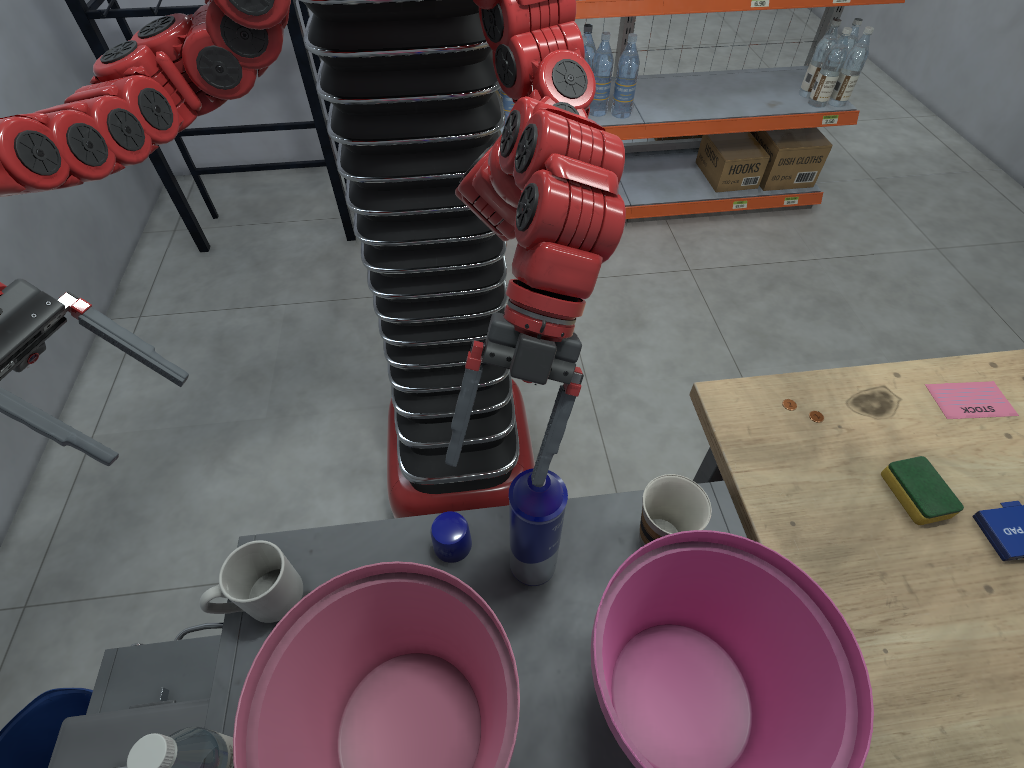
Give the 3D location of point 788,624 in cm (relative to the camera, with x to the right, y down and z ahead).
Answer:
(31.0, 27.0, 63.7)

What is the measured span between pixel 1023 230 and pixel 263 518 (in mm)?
3617

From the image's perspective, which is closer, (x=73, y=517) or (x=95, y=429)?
(x=73, y=517)

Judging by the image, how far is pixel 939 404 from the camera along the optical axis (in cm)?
99.2

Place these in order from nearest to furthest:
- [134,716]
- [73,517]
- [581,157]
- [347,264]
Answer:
[581,157]
[134,716]
[73,517]
[347,264]

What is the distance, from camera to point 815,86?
2.452m

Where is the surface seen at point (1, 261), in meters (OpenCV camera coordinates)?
(-1.693, -0.406, 1.884)

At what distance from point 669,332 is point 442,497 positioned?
123.5 cm

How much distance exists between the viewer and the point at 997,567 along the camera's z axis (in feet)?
2.672

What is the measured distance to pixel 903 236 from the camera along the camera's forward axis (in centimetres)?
273.5

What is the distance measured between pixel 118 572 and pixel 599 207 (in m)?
1.925

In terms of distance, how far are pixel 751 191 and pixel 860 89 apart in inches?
67.76

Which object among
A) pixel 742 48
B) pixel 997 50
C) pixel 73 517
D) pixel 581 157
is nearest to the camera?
pixel 581 157

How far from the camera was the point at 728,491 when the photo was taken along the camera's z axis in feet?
2.921

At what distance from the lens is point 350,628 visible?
65.4cm

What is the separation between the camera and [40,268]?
80.98 inches

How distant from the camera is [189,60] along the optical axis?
72.4 centimetres

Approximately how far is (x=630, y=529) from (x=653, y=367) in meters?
1.451

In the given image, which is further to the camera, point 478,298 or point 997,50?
point 997,50

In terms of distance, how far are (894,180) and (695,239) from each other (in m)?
1.268

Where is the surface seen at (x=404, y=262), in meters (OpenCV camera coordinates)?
(-0.237, -0.268, 1.254)

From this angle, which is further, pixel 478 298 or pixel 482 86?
pixel 478 298

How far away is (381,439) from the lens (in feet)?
6.615
